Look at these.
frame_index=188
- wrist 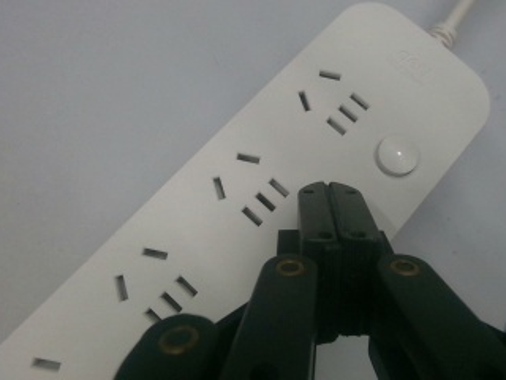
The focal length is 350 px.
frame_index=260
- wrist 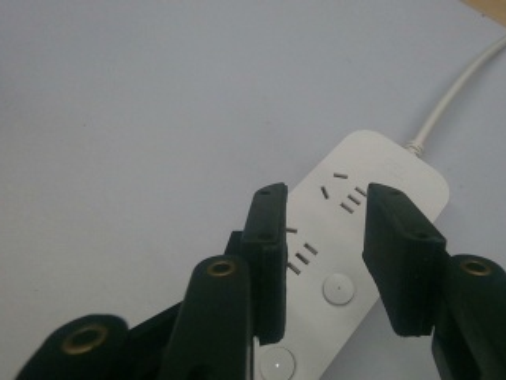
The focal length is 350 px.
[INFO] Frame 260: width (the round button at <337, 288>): 1.4 cm
